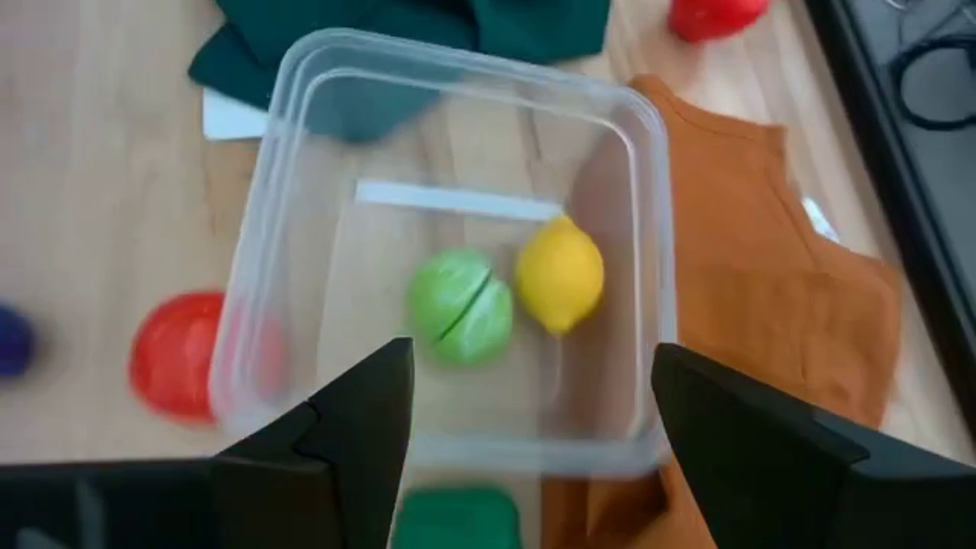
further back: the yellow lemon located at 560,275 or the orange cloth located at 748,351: the orange cloth
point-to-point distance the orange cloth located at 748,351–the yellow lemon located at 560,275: 0.119 meters
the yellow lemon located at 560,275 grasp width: 0.044 meters
